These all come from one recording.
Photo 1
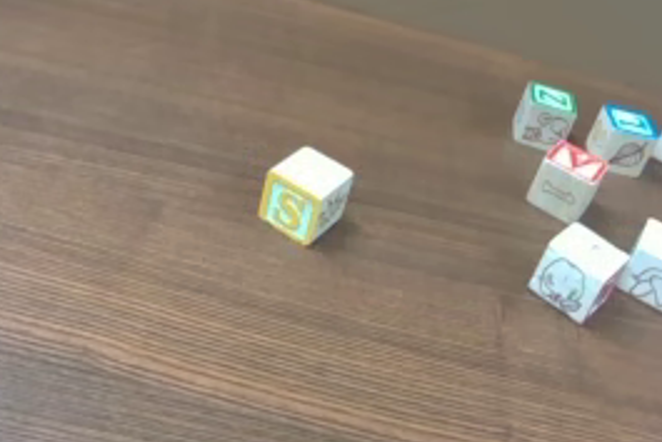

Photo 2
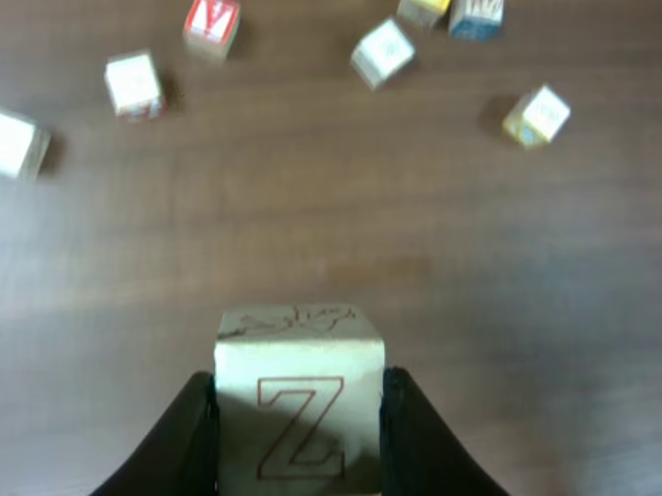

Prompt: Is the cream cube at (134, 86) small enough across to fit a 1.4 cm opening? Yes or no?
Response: No.

